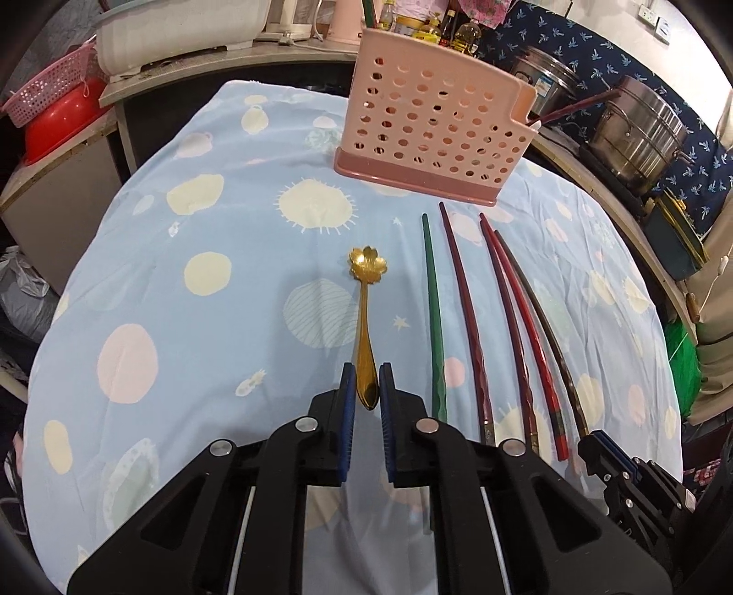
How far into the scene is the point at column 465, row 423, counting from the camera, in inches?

Somewhere near 5.8 in.

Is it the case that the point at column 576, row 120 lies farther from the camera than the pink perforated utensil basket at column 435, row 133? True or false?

true

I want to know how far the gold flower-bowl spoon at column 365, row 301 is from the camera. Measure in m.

The camera is 0.180 m from the gold flower-bowl spoon at column 365, row 301.

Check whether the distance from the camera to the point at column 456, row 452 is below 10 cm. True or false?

true

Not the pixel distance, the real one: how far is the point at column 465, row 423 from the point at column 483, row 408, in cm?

Best guess: 1.5 cm.

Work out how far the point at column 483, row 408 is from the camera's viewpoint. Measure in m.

The depth is 0.152 m.

